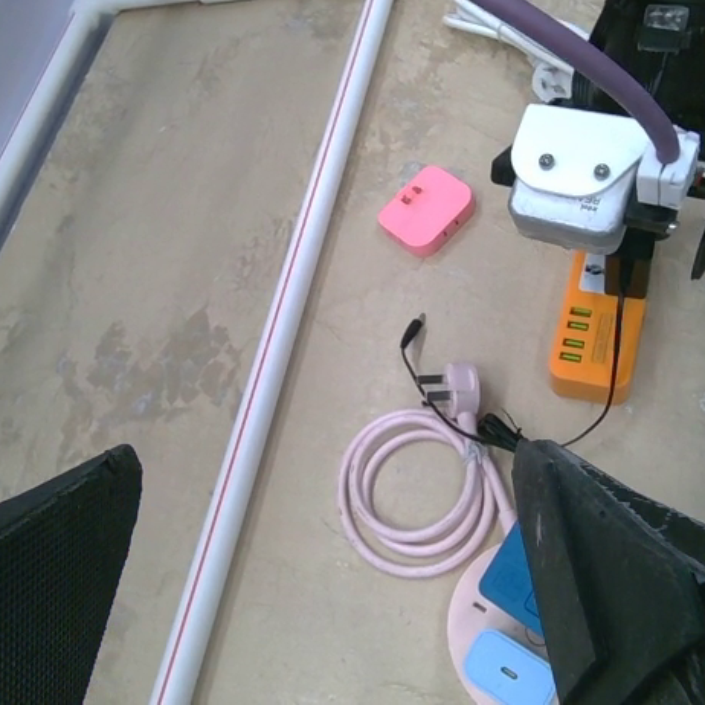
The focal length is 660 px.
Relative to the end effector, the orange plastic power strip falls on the right.
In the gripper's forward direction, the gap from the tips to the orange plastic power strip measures 0.195 m.
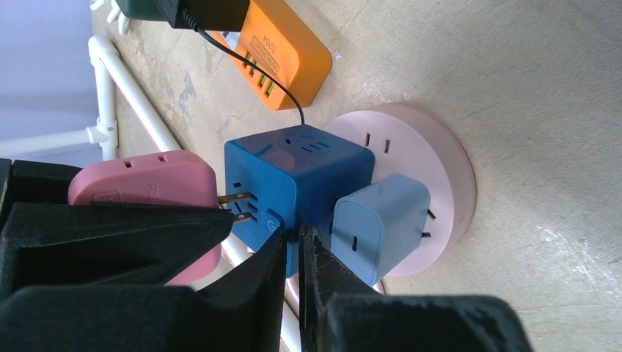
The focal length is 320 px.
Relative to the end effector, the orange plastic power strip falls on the left.
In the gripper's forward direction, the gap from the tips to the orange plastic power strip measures 0.119 m.
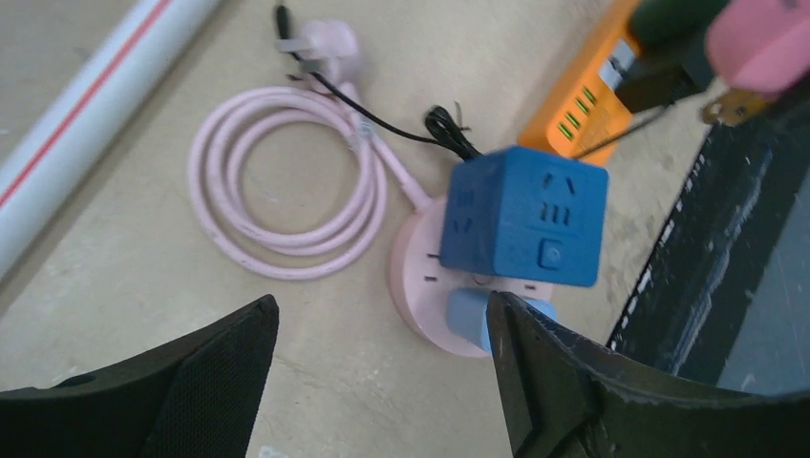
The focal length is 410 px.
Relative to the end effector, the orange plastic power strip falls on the right.
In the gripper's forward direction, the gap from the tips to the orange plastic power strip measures 0.148 m.
